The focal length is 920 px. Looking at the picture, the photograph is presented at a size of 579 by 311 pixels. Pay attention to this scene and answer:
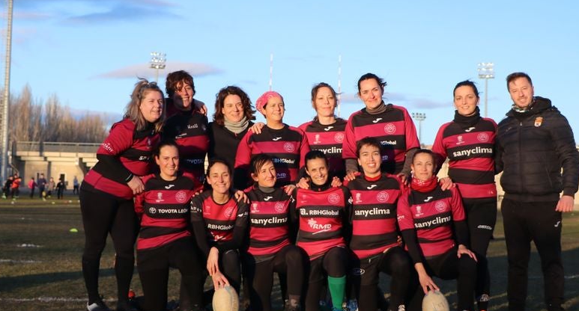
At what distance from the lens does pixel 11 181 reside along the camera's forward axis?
1754 inches

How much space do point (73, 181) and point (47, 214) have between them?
2034 inches

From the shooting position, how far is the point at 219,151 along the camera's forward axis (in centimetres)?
777

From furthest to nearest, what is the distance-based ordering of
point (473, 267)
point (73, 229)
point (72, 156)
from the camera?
1. point (72, 156)
2. point (73, 229)
3. point (473, 267)

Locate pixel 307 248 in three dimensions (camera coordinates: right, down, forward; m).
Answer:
(0.14, 0.71, 6.97)

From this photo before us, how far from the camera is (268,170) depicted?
7036 mm

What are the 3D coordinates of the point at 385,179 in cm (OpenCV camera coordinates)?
(72, 18, 694)

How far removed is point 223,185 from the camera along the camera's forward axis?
6.99m

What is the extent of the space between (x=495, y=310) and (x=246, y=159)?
2438 mm

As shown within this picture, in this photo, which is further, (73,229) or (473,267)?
(73,229)

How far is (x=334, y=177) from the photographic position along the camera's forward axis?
7202mm

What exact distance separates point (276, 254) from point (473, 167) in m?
1.65

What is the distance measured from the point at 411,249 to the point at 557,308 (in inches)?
43.3

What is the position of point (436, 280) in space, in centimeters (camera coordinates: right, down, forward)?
(162, 139, 1017)

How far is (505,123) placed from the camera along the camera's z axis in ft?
22.6

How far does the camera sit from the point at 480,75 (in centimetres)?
6804

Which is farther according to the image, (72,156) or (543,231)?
(72,156)

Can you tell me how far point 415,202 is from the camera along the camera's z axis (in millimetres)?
6895

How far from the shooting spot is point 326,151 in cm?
759

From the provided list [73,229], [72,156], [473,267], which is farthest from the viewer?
[72,156]

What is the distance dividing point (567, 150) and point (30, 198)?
41.6 metres

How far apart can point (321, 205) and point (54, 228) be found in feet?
44.2

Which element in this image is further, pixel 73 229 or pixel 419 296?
pixel 73 229
